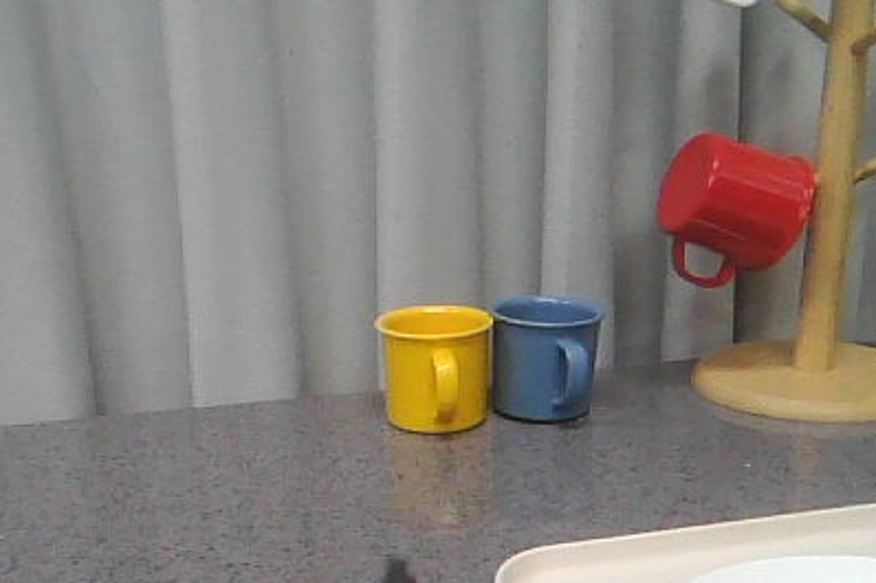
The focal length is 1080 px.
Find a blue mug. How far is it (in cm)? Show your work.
Pixel: (544, 333)
Opposite edges: (494, 358), (595, 358)
Span in pixels = 595 - 494 = 101 px
Physical span ≈ 6.7 cm
Distance from the camera = focal length * physical span / span in pixels = 1080 * 6.7 / 101 = 71.6 cm
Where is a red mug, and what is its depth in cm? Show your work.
Pixel: (736, 196)
Opposite edges: (661, 195), (797, 234)
Span in pixels = sqrt((797 - 661)^2 + (234 - 195)^2) = 141 px
Physical span ≈ 8.9 cm
Distance from the camera = focal length * physical span / span in pixels = 1080 * 8.9 / 141 = 68.2 cm
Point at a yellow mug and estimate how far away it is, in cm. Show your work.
Pixel: (436, 344)
Opposite edges: (386, 369), (489, 369)
Span in pixels = 489 - 386 = 103 px
Physical span ≈ 6.6 cm
Distance from the camera = focal length * physical span / span in pixels = 1080 * 6.6 / 103 = 69.2 cm
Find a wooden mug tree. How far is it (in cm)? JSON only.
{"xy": [817, 377], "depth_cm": 73.2}
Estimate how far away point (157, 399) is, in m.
0.769
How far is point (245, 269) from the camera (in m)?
0.738
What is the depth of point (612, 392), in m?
0.760
